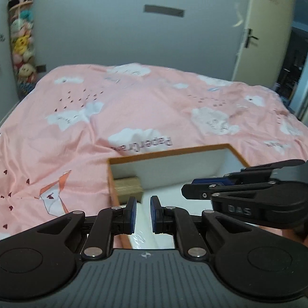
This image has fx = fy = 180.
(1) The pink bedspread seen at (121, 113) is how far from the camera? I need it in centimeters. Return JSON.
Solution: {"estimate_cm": 51.7}
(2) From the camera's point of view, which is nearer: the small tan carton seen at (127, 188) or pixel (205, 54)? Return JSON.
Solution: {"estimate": "small tan carton seen at (127, 188)"}
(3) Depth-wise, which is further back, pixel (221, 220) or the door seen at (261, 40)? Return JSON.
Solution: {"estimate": "door seen at (261, 40)"}
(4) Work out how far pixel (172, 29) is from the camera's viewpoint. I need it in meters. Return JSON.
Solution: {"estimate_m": 1.539}
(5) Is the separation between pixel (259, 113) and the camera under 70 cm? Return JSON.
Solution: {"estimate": false}
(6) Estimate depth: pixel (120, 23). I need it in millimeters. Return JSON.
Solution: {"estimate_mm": 1432}
